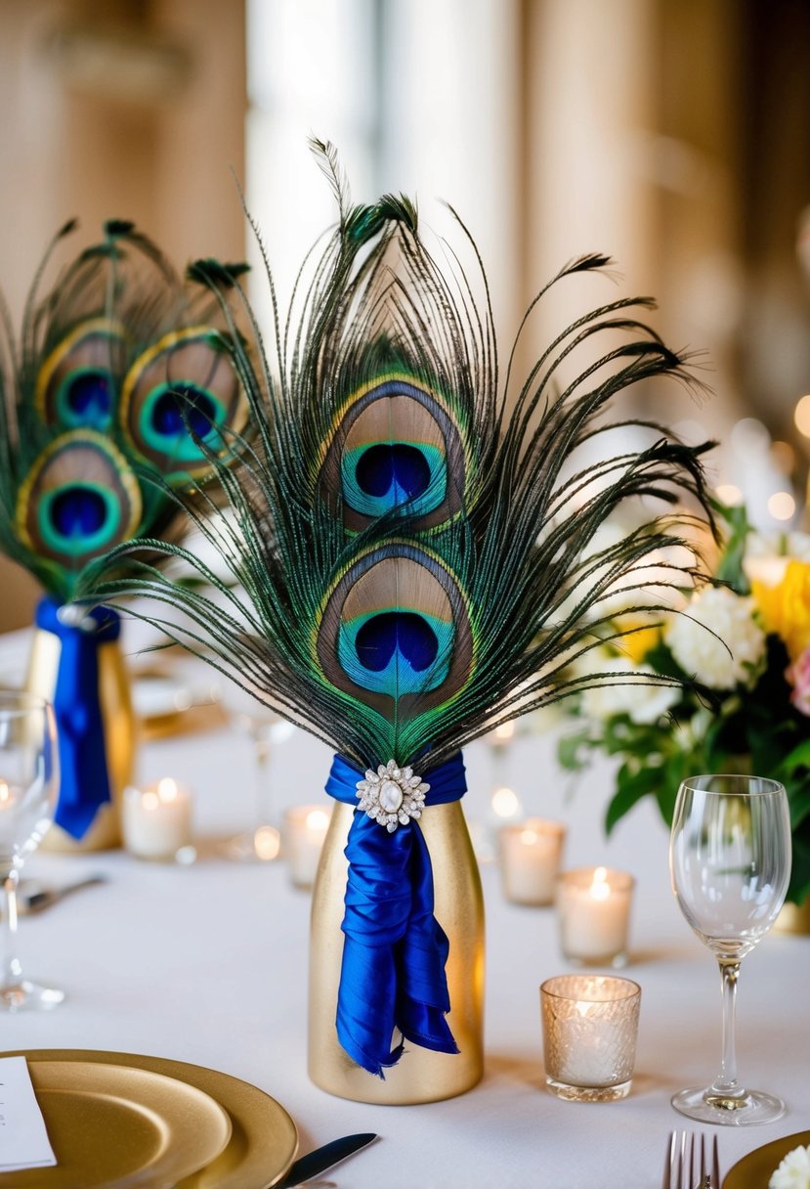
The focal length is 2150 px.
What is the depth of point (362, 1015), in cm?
112.6
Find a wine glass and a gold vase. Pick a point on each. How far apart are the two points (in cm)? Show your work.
Wine glass: pixel (729, 908), depth ≈ 111.8 cm
Gold vase: pixel (461, 970), depth ≈ 115.9 cm
Offset across the image ≈ 14.4 cm
Depth offset = 115.9 - 111.8 = 4.1 cm
Total distance = √(offset across the image² + depth offset²) = √(14.4² + 4.1²) = 15.0 cm
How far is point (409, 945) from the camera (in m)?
1.136
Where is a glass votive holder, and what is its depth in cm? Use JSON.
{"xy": [589, 1035], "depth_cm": 113.7}
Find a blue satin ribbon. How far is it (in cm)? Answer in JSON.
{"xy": [391, 931], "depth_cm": 113.2}
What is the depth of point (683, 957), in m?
1.367
